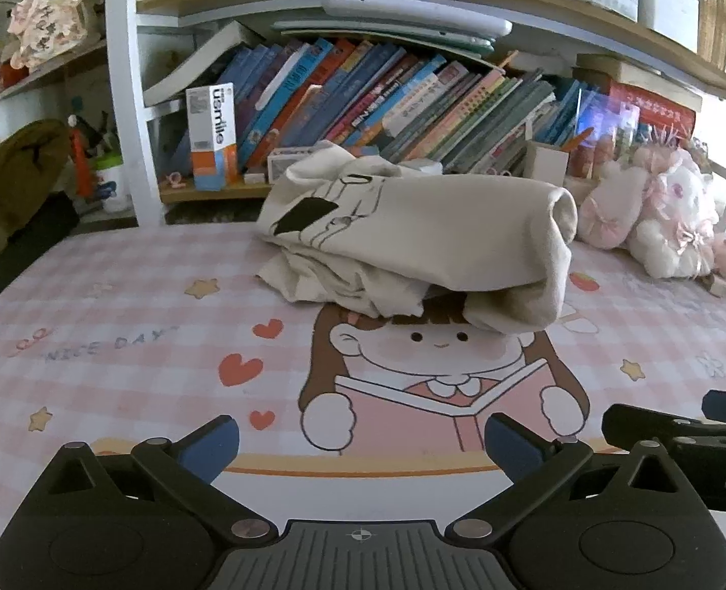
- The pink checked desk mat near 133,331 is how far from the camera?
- around 28.9 centimeters
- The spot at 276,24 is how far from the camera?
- around 38.5 centimeters
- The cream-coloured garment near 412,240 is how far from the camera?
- around 28.6 centimeters
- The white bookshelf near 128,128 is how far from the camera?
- around 39.6 centimeters
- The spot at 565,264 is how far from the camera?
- around 21.3 centimeters
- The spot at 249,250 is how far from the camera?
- around 40.4 centimeters
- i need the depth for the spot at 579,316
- around 31.5 centimeters
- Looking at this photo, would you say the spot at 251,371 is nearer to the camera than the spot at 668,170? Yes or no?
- yes
